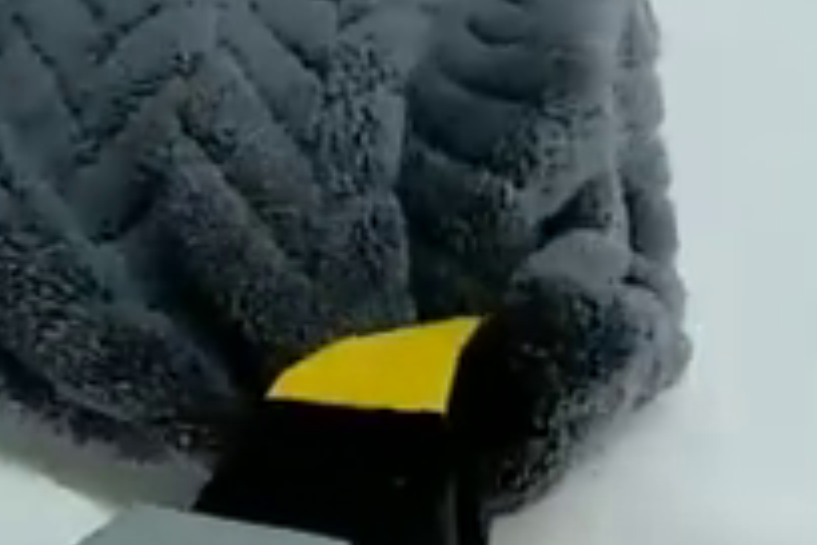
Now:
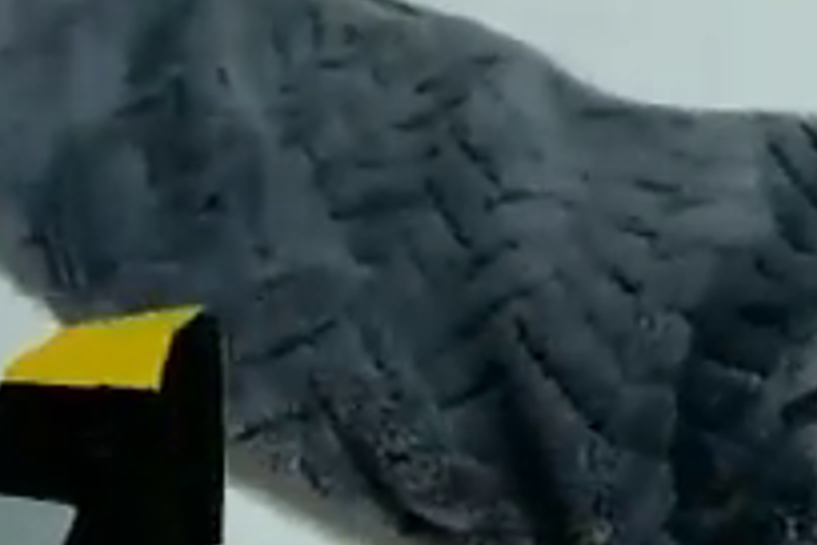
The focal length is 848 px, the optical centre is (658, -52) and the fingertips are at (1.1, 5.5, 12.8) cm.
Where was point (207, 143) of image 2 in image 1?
out of view
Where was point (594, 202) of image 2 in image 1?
out of view
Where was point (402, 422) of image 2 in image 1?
[46, 265]
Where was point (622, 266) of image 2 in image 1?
[301, 36]
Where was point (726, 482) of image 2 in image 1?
[484, 318]
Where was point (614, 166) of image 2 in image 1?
out of view
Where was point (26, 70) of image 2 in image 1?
out of view
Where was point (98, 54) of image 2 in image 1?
out of view
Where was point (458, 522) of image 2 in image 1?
[142, 412]
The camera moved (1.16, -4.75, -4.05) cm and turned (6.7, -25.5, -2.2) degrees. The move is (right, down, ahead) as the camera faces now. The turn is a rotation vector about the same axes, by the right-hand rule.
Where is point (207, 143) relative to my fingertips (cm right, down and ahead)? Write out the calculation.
Match in image 1: out of view, so can't triangulate
Depth ≈ 21.0 cm
Right of the camera ≈ -12.7 cm
Down from the camera ≈ 5.5 cm
Offset = (right, down, depth) - fingertips = (-12.7, 5.5, 21.0) - (1.1, 5.5, 12.8) = (-13.8, 0.0, 8.2) cm
Between the fingers? no
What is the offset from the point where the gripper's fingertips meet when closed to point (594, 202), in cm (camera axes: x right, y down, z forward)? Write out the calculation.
Match in image 1: out of view, so can't triangulate
Depth ≈ 21.8 cm
Right of the camera ≈ -1.7 cm
Down from the camera ≈ 6.7 cm
Offset = (right, down, depth) - fingertips = (-1.7, 6.7, 21.8) - (1.1, 5.5, 12.8) = (-2.8, 1.2, 9.0) cm
Between the fingers? no
